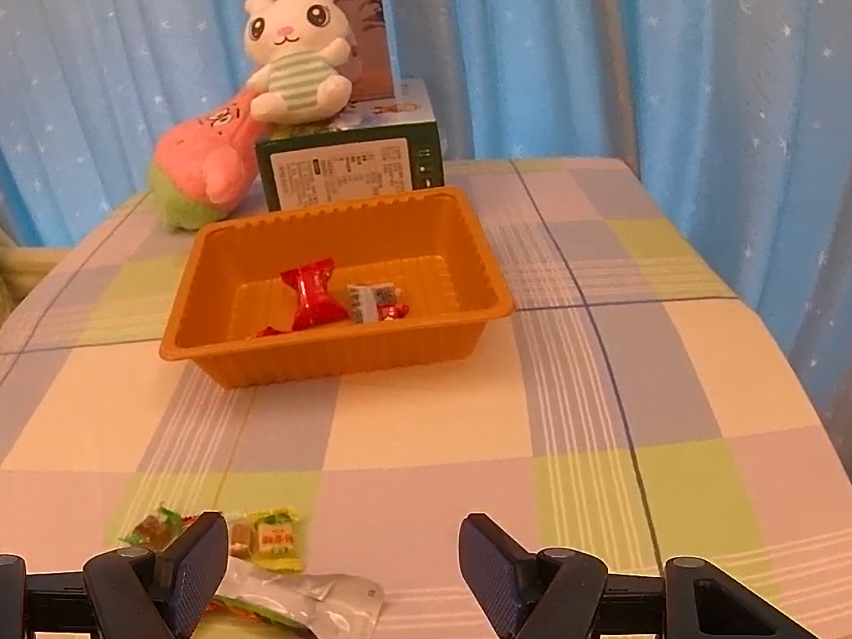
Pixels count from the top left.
- Say how far the orange plastic tray located at (422, 243) is from the white bunny plush located at (298, 39). A rough figure will do.
- 11in
- will need to grip the orange plastic tray located at (422, 243), how wide is it
A rough figure will do.
- 11in
